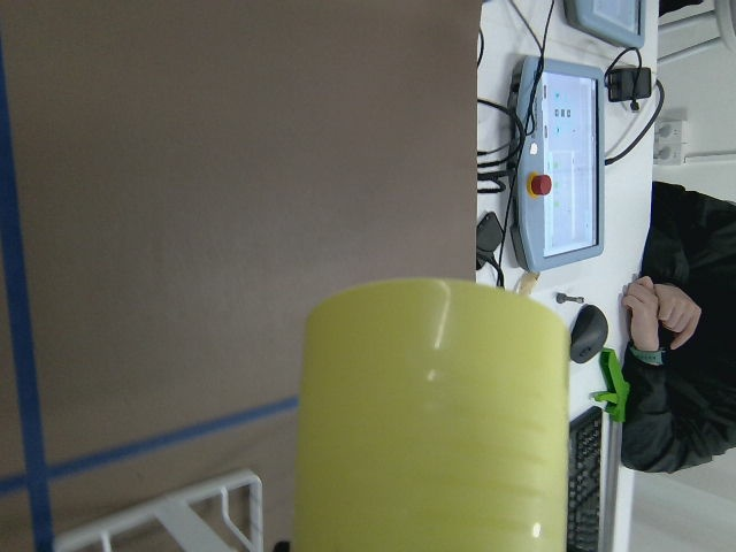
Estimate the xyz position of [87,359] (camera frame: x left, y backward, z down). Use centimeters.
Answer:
(18.2, -34.3, 5.5)

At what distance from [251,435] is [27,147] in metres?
0.27

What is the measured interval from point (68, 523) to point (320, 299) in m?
0.24

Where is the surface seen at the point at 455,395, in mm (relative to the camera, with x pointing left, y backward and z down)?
(-17, -105, 24)

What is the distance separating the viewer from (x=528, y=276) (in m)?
0.76

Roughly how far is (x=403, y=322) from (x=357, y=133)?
1.110ft

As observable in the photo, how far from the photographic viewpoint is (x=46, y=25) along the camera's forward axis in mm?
281

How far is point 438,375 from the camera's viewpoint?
0.11 metres

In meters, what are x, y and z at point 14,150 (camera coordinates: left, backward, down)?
(0.193, -0.289, -0.068)

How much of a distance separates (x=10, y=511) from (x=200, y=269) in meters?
0.19

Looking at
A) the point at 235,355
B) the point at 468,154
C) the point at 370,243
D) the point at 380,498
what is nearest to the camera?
the point at 380,498

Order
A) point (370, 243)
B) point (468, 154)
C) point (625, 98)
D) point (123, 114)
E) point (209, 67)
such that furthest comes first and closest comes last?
point (625, 98) > point (468, 154) > point (370, 243) > point (209, 67) > point (123, 114)

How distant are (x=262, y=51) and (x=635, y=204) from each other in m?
0.77

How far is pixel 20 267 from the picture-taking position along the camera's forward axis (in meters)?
0.31

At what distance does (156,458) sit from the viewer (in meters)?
0.39

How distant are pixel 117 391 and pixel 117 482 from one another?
2.84 inches

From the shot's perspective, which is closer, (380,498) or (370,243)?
(380,498)

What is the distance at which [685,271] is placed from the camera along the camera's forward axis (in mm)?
975

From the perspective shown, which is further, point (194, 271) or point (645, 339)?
point (645, 339)

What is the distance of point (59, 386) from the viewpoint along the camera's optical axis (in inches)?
13.24

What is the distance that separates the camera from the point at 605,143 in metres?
0.83

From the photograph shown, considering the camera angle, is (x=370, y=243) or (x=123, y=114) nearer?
(x=123, y=114)

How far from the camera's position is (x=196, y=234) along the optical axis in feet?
1.20
